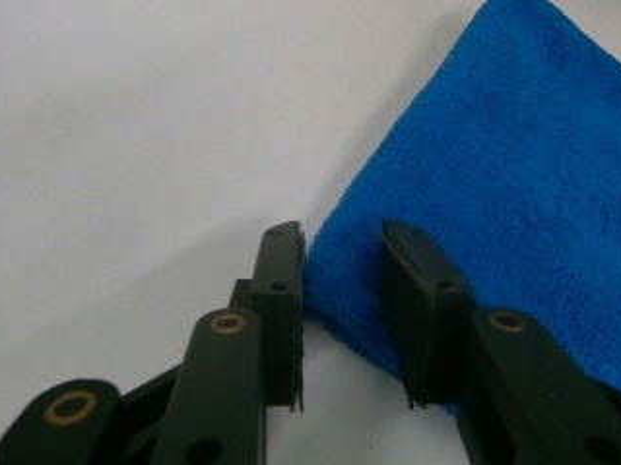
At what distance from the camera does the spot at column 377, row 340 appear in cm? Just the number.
9.3
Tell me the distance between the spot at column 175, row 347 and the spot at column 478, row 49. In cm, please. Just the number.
13.5
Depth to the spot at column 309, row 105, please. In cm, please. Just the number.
14.2
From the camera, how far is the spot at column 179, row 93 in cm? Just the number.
13.2
